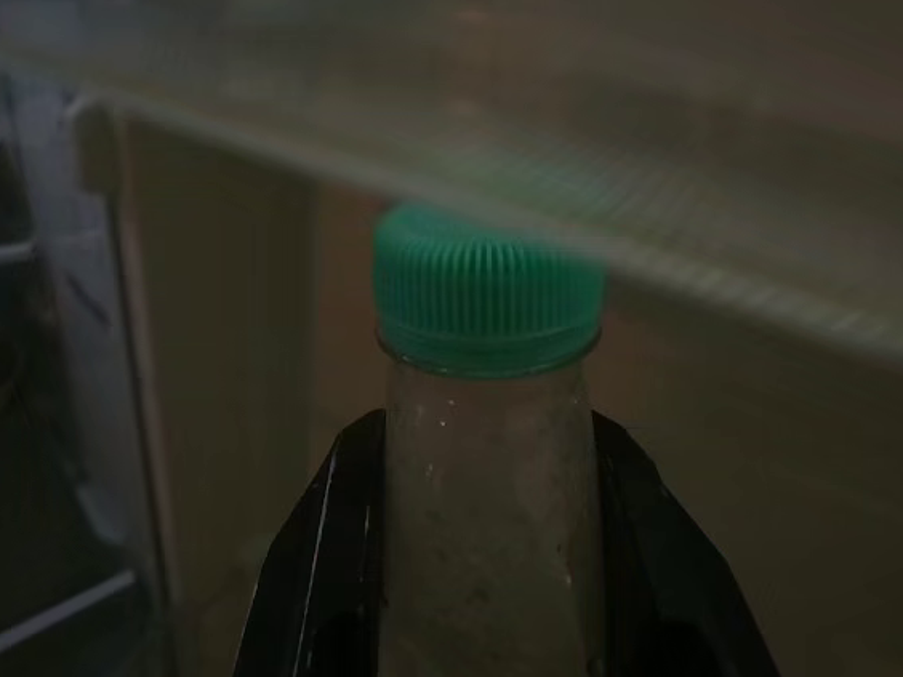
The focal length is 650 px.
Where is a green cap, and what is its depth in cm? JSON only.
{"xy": [487, 287], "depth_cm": 6.9}
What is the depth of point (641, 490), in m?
0.078
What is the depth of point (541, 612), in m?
0.076
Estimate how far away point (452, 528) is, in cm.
7.6
